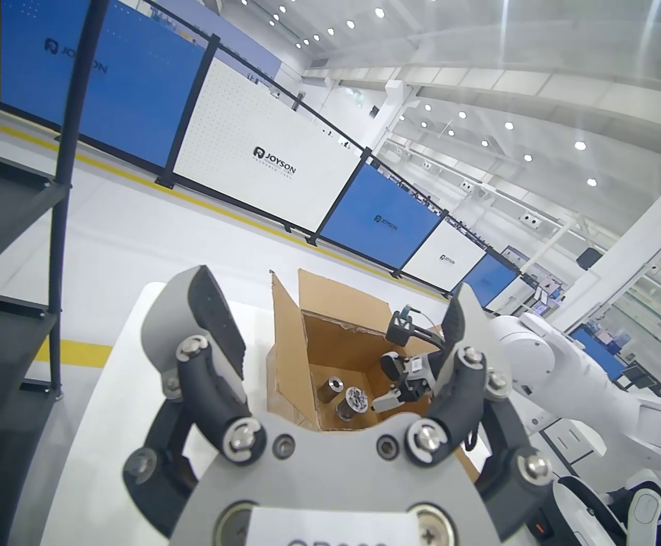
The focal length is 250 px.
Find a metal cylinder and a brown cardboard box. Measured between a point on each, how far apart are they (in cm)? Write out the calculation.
Metal cylinder: pixel (354, 403), depth: about 52.6 cm
Brown cardboard box: pixel (336, 332), depth: about 56.3 cm
Gap in the image plane: about 14.9 cm
Depth gap = 56.3 - 52.6 = 3.7 cm
Distance = sqrt(gap in the image plane^2 + depth gap^2) = sqrt(14.9^2 + 3.7^2) = 15.4 cm
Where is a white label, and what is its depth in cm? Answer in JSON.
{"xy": [271, 526], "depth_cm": 4.6}
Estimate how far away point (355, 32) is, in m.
5.631
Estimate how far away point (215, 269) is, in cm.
162.8
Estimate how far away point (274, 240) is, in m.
2.393
